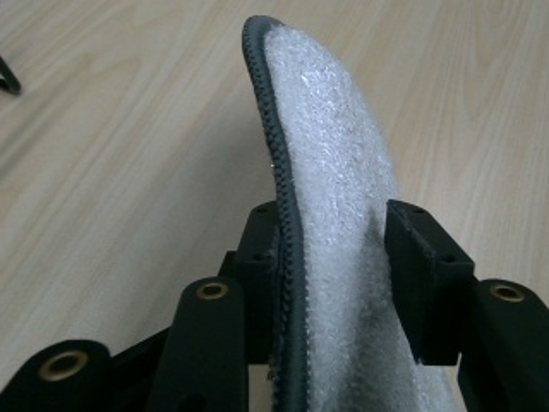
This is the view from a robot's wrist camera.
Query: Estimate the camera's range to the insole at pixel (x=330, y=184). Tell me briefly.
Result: The camera is separated from the insole at pixel (x=330, y=184) by 10.8cm.
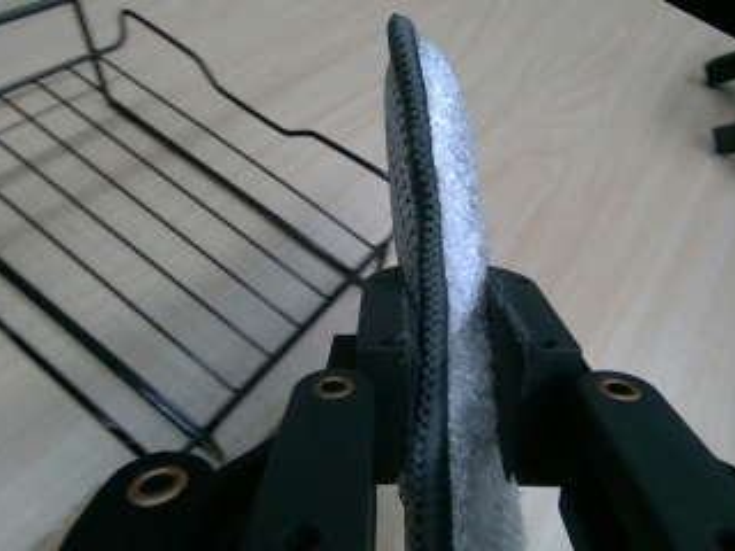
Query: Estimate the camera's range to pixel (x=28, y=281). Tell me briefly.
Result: The camera is separated from pixel (x=28, y=281) by 23.6cm.
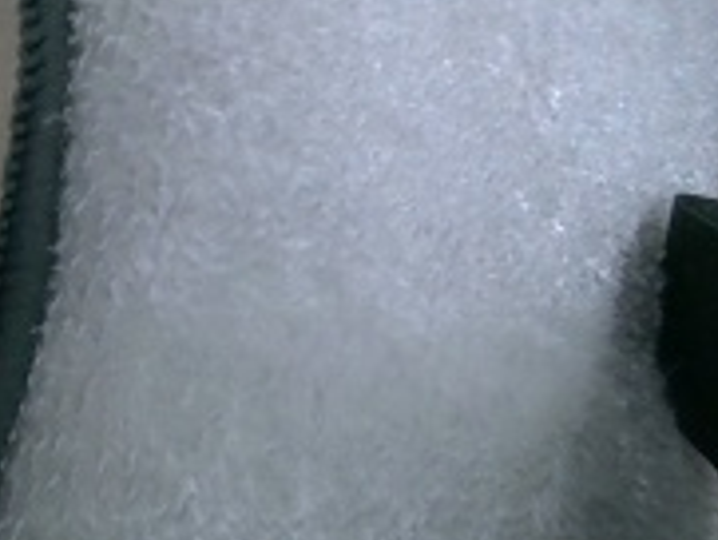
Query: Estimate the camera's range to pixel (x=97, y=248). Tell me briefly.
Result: The camera is separated from pixel (x=97, y=248) by 7.2cm.
